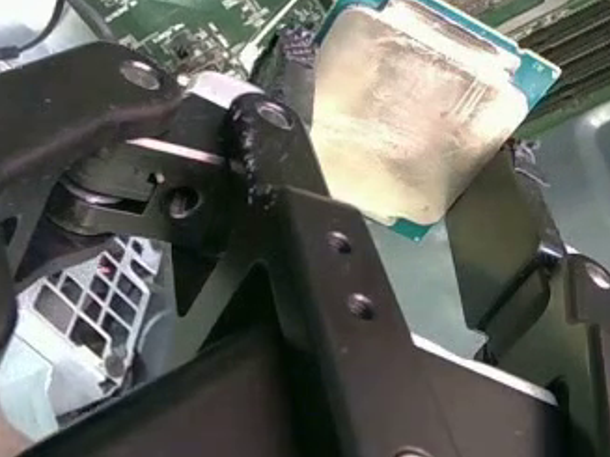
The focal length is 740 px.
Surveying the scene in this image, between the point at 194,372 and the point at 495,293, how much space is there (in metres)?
0.072

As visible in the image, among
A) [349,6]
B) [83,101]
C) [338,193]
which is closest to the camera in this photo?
[83,101]

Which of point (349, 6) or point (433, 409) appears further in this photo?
point (349, 6)

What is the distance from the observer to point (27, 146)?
0.083m

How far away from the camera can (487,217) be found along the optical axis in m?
0.143

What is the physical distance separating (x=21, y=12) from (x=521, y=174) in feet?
0.840

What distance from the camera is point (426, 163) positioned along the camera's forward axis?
0.150 meters

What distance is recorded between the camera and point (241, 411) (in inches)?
2.76

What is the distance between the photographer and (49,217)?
101 mm

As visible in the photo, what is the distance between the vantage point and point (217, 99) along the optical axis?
0.120 m

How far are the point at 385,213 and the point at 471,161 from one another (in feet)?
0.073

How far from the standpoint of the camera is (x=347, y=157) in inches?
5.93

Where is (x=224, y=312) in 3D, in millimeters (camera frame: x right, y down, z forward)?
(-10, 11, 97)

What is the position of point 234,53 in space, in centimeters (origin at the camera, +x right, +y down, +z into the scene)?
(-3.0, -7.5, 31.3)

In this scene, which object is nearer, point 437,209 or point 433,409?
point 433,409

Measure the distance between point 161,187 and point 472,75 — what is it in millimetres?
64

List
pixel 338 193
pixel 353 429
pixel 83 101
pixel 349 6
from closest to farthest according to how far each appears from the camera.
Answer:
pixel 353 429
pixel 83 101
pixel 349 6
pixel 338 193

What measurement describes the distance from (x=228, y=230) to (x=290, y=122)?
0.76 inches

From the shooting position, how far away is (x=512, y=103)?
0.139 metres

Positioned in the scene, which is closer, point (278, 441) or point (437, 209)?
point (278, 441)

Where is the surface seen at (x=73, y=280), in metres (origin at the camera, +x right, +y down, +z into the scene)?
(-0.103, 0.023, 0.339)

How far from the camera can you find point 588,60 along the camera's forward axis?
0.986 feet

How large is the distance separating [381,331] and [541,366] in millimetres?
38
